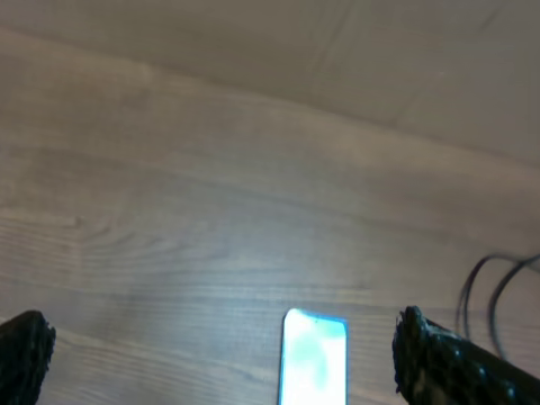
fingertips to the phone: 0.358 m.
